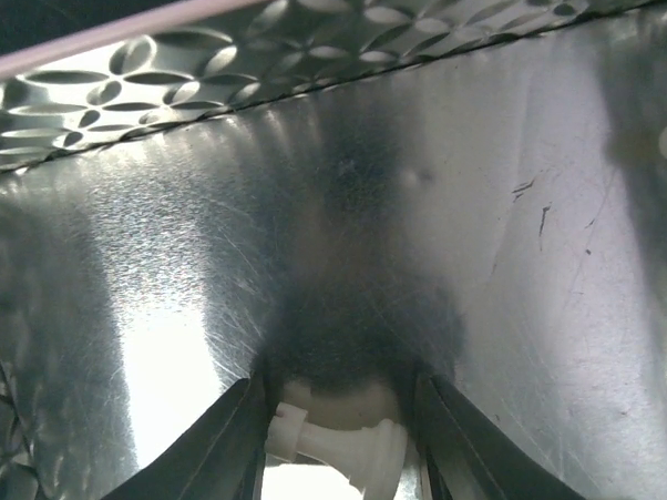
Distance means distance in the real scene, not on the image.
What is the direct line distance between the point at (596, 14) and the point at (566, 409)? 0.084 meters
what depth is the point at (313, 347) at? 0.098 meters
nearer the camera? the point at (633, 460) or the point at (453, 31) the point at (453, 31)
